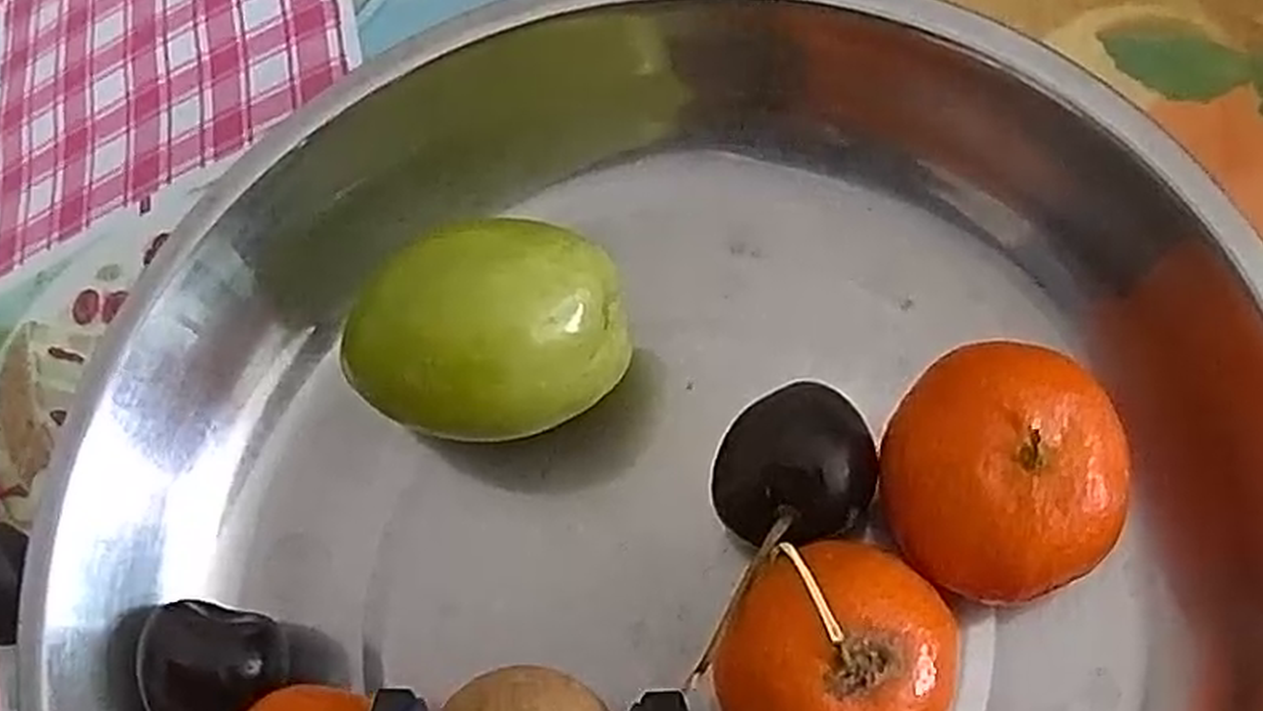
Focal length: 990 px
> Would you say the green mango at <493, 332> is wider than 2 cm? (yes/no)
yes
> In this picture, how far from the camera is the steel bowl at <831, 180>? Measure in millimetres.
approximately 178 mm
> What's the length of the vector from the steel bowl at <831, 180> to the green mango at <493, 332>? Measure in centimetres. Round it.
approximately 8 cm
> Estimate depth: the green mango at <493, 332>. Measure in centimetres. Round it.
approximately 16 cm
